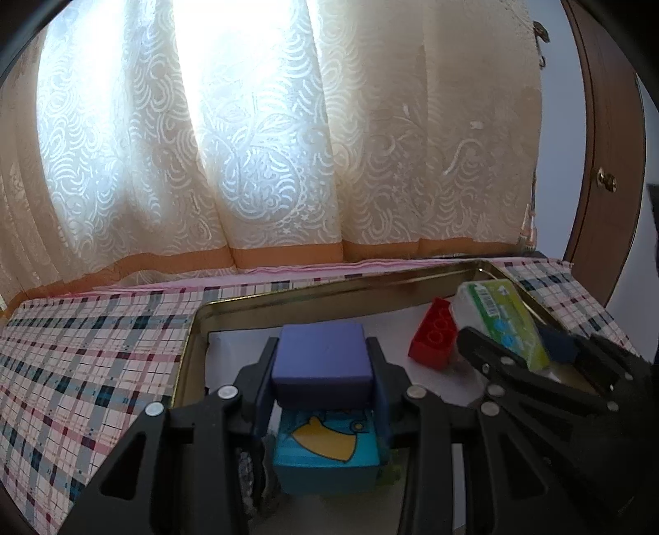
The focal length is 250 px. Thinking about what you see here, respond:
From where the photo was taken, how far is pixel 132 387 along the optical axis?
167mm

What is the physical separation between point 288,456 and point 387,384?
46 mm

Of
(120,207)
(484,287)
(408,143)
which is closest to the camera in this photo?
(484,287)

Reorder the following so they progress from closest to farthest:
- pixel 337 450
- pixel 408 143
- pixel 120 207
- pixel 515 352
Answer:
pixel 337 450 → pixel 515 352 → pixel 408 143 → pixel 120 207

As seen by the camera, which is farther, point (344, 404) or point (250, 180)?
point (250, 180)

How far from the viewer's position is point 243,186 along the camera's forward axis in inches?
9.91

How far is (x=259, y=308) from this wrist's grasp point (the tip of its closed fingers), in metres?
0.089

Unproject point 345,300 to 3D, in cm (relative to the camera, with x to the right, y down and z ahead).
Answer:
(2.0, 1.6, 21.9)

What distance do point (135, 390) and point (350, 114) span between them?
1.130 ft

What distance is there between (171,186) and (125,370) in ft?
0.669

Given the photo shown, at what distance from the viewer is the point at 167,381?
178mm

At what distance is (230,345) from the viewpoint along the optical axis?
19.7 cm

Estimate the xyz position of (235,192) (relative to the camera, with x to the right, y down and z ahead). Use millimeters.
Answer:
(-97, -100, 258)

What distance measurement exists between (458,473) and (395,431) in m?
0.102

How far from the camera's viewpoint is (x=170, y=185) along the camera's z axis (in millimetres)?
233

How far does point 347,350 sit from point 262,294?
0.113 metres

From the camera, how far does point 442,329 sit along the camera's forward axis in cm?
18.2

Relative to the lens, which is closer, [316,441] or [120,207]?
[316,441]

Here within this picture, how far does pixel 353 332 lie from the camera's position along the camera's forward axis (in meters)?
0.113

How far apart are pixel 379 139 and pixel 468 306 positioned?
201mm

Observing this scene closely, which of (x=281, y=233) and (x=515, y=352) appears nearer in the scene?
(x=515, y=352)

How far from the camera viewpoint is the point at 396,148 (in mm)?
243

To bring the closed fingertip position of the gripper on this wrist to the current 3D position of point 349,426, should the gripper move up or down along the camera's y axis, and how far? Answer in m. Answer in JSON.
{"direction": "down", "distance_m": 0.024}

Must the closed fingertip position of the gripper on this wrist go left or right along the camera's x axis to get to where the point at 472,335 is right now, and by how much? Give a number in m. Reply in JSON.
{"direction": "right", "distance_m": 0.085}

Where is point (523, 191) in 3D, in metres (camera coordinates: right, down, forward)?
(0.308, -0.138, 0.276)

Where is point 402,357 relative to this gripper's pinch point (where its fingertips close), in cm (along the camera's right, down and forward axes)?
(6.5, 2.6, 5.9)

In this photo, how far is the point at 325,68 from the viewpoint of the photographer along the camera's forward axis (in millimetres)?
196
